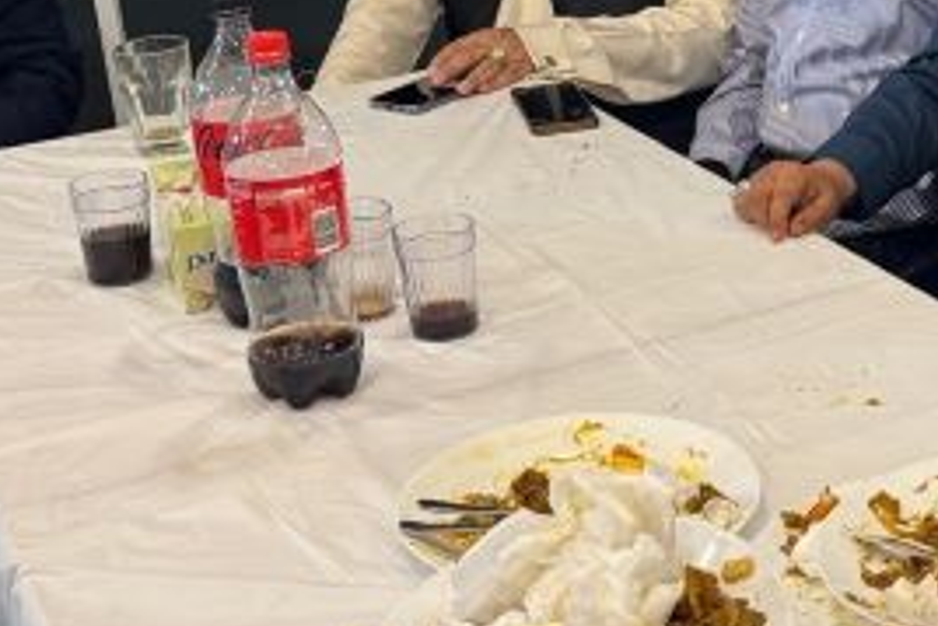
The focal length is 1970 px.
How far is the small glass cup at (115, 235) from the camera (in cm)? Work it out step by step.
Endpoints: (110, 169), (110, 288)
Physical size ~ 13.3 cm
Size in the image = 288 - 169 = 119 px
Distance from the camera = focal length * physical size / size in the image = 1970 * 13.3 / 119 = 220.2 cm
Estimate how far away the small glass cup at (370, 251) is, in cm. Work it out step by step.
Endpoints: (369, 195), (375, 321)
Physical size ~ 13.3 cm
Size in the image = sqrt((375 - 369)**2 + (321 - 195)**2) = 126 px
Distance from the camera = focal length * physical size / size in the image = 1970 * 13.3 / 126 = 207.9 cm
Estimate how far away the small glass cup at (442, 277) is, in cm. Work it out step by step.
Endpoints: (435, 212), (440, 342)
Physical size ~ 13.1 cm
Size in the image = sqrt((440 - 435)**2 + (342 - 212)**2) = 130 px
Distance from the camera = focal length * physical size / size in the image = 1970 * 13.1 / 130 = 198.5 cm
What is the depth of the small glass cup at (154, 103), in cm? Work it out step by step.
Endpoints: (149, 35), (163, 156)
Physical size ~ 15.7 cm
Size in the image = sqrt((163 - 149)**2 + (156 - 35)**2) = 122 px
Distance from the camera = focal length * physical size / size in the image = 1970 * 15.7 / 122 = 253.5 cm
